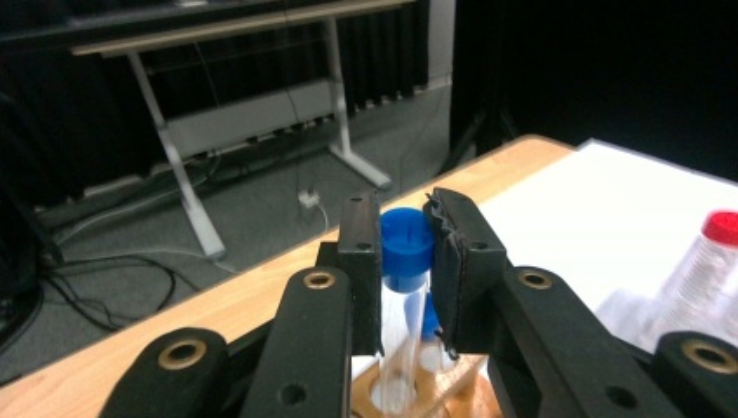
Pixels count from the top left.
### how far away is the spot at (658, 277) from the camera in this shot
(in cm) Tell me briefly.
Roughly 33 cm from the viewpoint.

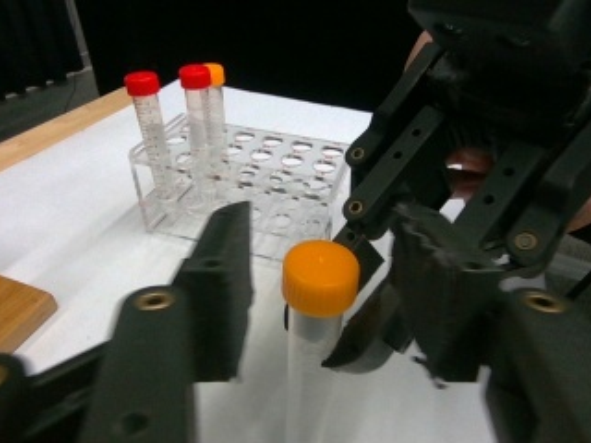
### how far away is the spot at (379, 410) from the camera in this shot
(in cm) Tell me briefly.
Roughly 22 cm from the viewpoint.

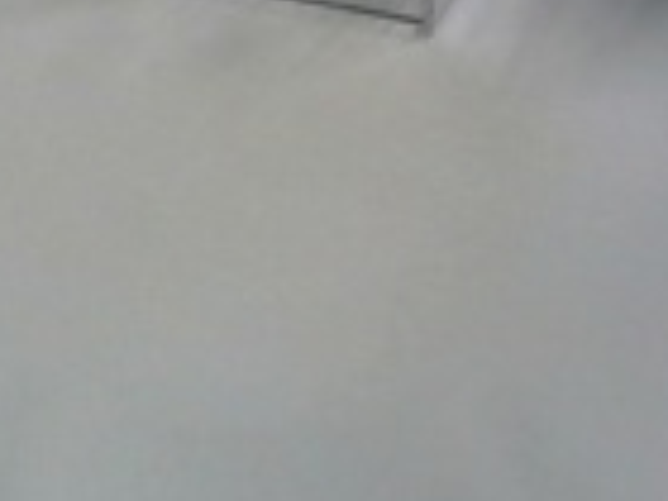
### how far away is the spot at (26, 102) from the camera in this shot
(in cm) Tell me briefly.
Roughly 30 cm from the viewpoint.

